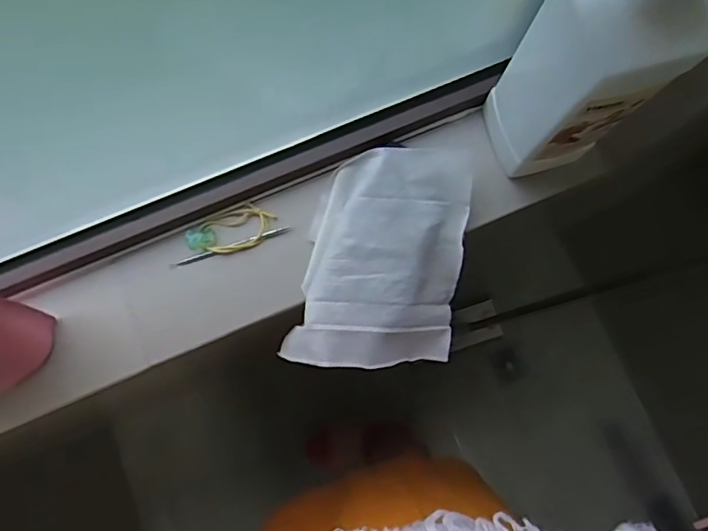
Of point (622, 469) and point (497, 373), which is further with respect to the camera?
point (497, 373)

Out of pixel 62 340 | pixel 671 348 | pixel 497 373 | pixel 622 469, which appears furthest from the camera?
pixel 497 373

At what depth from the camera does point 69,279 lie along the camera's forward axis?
1.561 ft

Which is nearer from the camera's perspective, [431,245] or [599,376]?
[431,245]

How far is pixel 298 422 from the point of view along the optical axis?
1342mm

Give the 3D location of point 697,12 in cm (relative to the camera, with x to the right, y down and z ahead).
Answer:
(19.3, -14.1, 28.8)

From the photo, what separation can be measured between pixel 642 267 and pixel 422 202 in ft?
2.53

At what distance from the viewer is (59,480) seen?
4.124 ft

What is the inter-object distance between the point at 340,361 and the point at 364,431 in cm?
89.9

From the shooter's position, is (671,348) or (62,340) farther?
(671,348)

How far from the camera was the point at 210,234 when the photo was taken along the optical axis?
1.582 ft

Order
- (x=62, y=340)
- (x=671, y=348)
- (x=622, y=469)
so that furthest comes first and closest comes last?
(x=622, y=469), (x=671, y=348), (x=62, y=340)

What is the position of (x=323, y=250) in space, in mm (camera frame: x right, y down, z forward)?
(-26, -14, 472)

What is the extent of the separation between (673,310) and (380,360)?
0.84 metres

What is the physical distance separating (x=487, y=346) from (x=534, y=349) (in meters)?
0.14

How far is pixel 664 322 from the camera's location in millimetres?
1101

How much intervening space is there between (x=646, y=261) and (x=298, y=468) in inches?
35.79

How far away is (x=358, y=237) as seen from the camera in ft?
1.53

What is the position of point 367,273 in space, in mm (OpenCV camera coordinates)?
(11, 6, 453)

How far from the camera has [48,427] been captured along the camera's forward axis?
127.2 cm

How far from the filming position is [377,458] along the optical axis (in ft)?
4.23

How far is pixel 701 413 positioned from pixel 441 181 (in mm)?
976

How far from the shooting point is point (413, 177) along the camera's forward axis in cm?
47.6
